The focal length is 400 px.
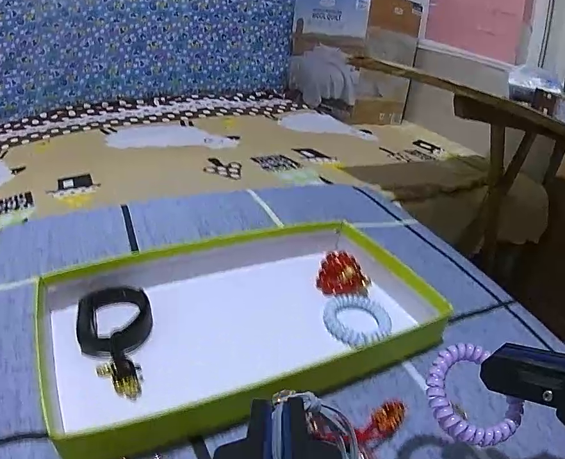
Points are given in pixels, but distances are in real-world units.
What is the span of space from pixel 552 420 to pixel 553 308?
1.123 metres

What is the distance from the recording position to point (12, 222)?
1.653 feet

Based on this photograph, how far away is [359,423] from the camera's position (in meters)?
0.210

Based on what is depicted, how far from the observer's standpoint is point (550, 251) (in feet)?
3.582

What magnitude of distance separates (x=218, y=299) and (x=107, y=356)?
9.8 centimetres

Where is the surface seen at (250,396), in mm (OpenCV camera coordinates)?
(-17, 87, 192)

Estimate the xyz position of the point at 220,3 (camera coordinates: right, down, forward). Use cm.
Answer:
(-22.2, -86.4, 129.7)

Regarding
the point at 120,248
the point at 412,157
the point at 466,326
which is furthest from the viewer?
the point at 412,157

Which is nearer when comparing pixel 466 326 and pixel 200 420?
pixel 200 420

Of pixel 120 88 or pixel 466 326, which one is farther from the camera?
pixel 120 88

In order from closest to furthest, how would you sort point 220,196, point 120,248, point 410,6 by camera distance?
point 120,248, point 220,196, point 410,6

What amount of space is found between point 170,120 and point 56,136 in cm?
35.2

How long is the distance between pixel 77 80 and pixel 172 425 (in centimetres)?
133.7

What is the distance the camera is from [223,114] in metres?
1.275

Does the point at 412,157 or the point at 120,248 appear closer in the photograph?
the point at 120,248

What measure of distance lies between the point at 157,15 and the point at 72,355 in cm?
133.3

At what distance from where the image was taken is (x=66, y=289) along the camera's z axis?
26.5 cm

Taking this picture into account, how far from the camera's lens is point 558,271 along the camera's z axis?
1.072 m

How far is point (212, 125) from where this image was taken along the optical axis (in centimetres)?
114.0

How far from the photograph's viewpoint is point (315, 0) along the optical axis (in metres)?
1.321

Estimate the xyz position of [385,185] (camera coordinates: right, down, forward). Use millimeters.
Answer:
(208, -93, 782)

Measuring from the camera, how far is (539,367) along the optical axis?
138 millimetres

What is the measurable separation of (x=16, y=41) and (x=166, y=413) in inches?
53.52
